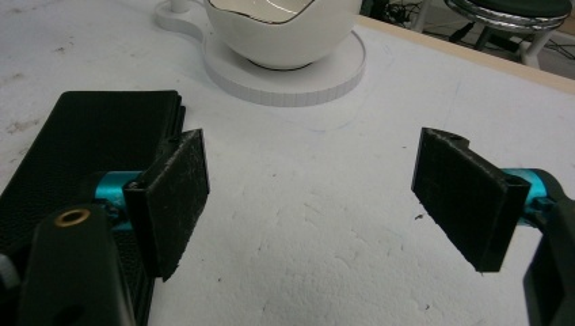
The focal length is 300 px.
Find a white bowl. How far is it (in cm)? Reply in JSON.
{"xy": [284, 33], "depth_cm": 21.9}
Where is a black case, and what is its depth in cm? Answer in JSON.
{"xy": [106, 131], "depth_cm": 20.5}
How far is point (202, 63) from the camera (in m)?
0.299
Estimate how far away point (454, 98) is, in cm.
28.2
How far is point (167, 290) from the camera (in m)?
0.158
